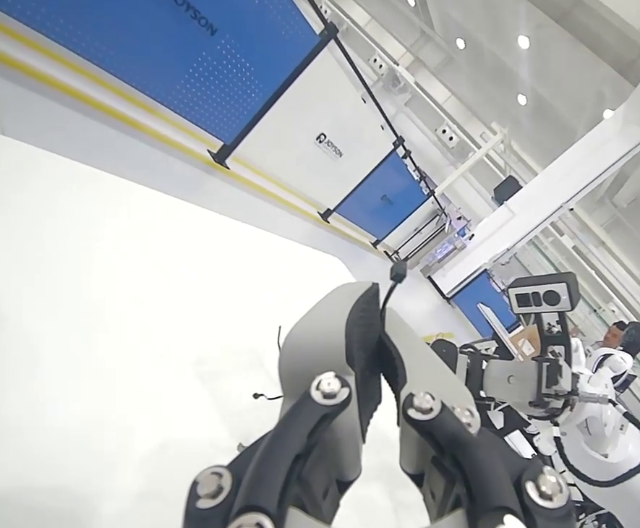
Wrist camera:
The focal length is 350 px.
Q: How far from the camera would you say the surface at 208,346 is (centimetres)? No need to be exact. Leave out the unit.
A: 36
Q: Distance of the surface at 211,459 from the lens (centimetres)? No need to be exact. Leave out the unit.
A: 27
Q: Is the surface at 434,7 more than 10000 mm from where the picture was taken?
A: Nope.
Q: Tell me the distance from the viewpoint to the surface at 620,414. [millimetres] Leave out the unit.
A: 296
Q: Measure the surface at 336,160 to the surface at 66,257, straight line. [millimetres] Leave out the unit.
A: 3147
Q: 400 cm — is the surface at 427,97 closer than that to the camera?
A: Nope.
